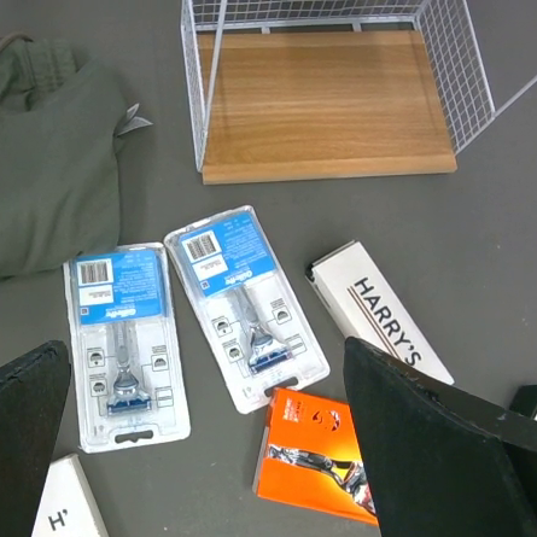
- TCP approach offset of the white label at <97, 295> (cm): 21
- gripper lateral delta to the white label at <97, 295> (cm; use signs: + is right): -10
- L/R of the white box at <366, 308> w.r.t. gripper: right
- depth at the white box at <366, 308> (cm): 46
